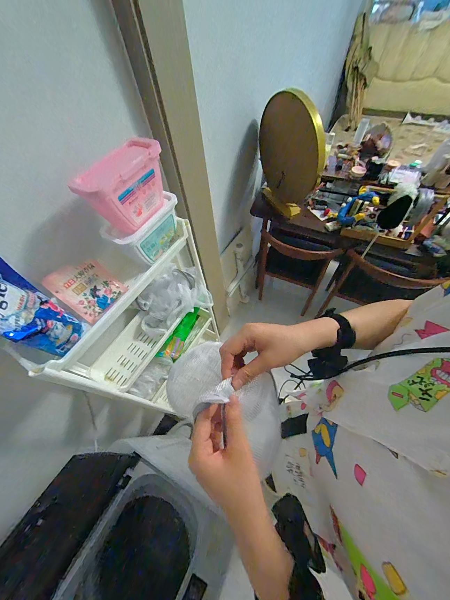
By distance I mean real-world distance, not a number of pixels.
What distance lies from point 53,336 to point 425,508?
0.51 m

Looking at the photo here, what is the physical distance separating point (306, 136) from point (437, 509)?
114.8 centimetres

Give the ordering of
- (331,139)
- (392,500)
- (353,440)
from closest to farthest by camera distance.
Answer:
(392,500) < (353,440) < (331,139)

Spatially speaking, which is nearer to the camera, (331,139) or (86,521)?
(86,521)

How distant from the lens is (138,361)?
2.257 feet

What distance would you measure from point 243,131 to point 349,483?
1.30 metres

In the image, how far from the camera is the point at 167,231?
21.23 inches

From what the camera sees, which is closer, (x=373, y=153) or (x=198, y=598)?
(x=198, y=598)

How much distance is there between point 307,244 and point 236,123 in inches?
28.23

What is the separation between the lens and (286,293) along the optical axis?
1662mm

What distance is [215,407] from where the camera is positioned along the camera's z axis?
0.27 meters

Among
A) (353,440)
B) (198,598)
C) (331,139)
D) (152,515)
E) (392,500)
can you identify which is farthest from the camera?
(331,139)

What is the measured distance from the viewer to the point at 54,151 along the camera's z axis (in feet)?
1.33

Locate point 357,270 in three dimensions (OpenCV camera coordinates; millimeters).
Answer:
(723, -162, 1166)

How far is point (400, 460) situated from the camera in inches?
7.32

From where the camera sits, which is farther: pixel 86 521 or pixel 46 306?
pixel 86 521

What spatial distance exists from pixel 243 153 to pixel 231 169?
0.345 ft

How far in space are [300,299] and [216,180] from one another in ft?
3.30

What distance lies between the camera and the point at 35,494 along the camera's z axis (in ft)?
2.12

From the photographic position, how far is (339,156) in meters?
1.16

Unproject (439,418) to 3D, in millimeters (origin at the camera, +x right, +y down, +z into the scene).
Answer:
(179, 99, 179)

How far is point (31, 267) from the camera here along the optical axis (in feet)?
1.39

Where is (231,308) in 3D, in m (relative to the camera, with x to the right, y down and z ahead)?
(0.046, 0.067, 1.623)
